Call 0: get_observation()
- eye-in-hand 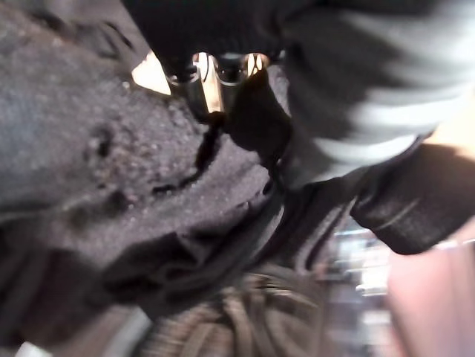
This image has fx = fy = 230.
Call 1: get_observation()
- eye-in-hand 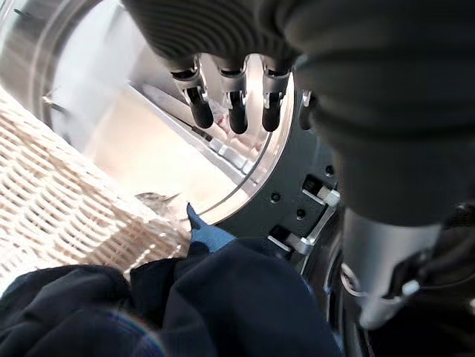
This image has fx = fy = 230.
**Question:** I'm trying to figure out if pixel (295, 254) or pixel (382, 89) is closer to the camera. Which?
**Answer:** Pixel (382, 89).

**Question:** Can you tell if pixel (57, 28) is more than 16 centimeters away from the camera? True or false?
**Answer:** True.

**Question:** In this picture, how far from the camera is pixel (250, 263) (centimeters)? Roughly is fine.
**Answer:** 12 centimeters.

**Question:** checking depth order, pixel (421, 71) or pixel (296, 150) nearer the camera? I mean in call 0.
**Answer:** Pixel (421, 71).

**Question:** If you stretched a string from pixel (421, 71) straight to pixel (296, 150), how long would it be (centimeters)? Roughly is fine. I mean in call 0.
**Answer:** 5 centimeters.

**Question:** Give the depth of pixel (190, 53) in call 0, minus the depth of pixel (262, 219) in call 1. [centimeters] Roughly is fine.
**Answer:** -21 centimeters.

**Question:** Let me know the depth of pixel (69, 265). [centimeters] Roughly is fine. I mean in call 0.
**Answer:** 11 centimeters.

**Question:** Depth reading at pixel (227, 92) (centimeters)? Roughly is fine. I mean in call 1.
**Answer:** 17 centimeters.

